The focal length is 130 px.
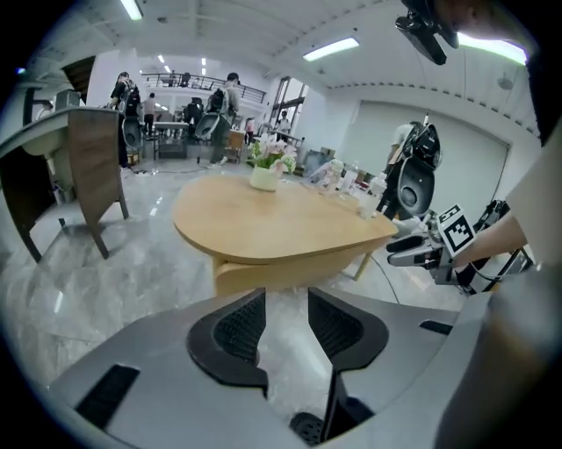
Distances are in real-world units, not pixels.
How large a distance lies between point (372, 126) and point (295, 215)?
3593mm

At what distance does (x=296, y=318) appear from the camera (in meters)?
0.521

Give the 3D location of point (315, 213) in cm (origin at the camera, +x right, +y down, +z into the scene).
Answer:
(9.9, -3.0, 41.5)

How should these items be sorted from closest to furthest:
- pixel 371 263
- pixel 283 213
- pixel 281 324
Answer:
pixel 283 213, pixel 281 324, pixel 371 263

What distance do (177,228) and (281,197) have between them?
32.1cm

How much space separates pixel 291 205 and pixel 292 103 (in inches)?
250.97

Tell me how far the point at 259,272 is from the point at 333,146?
3.830m

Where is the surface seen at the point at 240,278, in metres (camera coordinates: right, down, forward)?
(-0.074, 0.093, 0.208)

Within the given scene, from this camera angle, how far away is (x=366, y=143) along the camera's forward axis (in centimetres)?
255.2

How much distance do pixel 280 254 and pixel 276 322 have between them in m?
0.460

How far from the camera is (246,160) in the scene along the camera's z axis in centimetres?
293.6

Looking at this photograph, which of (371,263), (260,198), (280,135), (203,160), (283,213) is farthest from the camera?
(280,135)

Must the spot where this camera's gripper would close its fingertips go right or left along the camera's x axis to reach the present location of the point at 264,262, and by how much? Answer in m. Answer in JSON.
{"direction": "left", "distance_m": 0.040}

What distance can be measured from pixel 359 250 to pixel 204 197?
0.473 metres

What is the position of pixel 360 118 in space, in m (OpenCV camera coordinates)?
(1.871, -2.579, 2.514)

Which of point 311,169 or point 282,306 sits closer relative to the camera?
point 282,306

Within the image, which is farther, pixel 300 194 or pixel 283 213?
pixel 300 194

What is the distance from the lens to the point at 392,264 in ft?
0.760

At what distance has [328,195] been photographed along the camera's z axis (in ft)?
2.102

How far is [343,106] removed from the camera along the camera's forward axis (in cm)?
264.4

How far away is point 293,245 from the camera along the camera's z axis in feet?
0.821

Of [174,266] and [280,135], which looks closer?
[174,266]

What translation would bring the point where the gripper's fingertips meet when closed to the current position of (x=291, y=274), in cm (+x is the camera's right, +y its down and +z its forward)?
(0.6, 5.7, 16.6)

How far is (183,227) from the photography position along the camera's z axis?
0.665ft

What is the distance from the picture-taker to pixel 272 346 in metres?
0.399

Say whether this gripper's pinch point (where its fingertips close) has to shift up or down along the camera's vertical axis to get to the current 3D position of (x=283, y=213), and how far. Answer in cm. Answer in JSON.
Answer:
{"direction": "up", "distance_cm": 7.9}

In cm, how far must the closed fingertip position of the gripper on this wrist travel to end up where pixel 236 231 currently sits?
16.6
